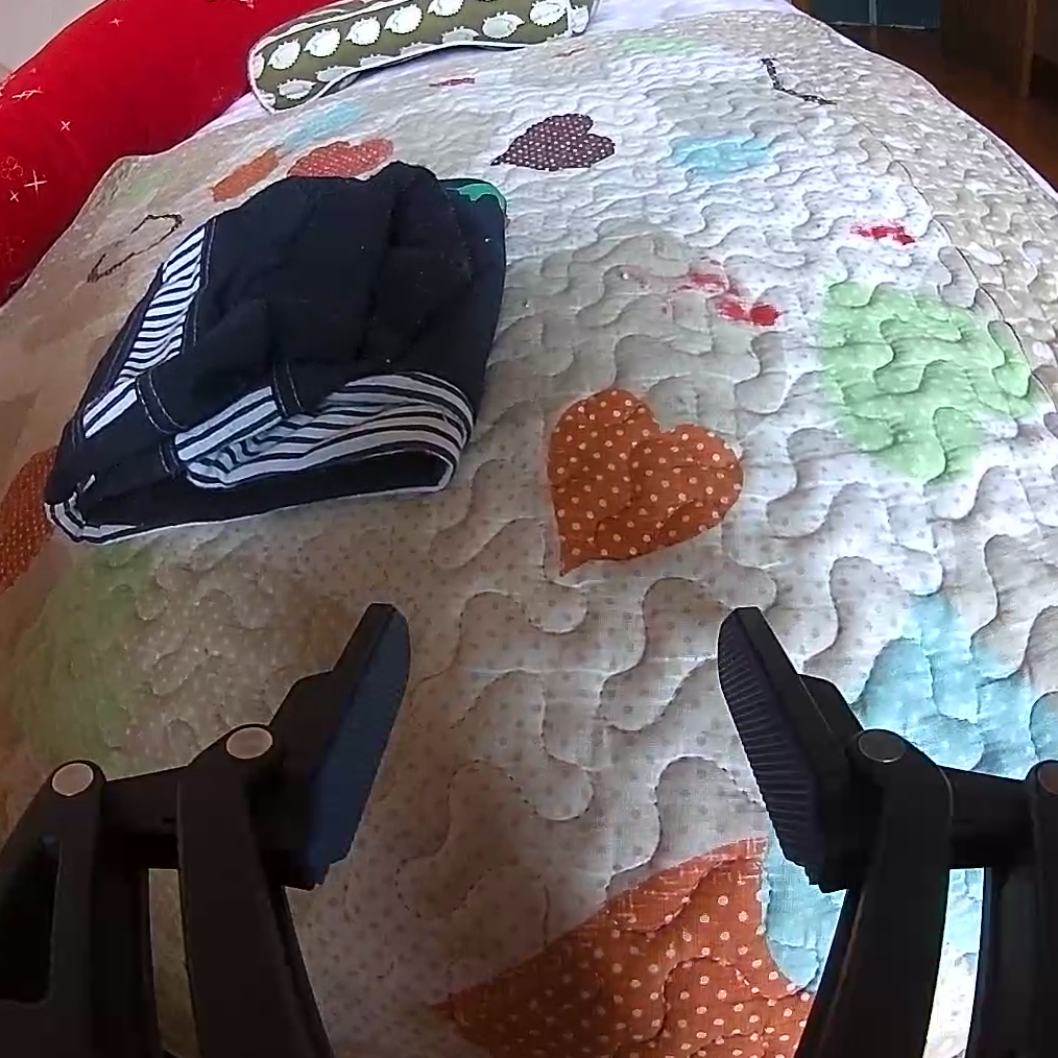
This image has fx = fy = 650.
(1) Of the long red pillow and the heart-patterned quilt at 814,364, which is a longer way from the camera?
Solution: the long red pillow
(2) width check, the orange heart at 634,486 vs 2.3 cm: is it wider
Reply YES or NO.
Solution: YES
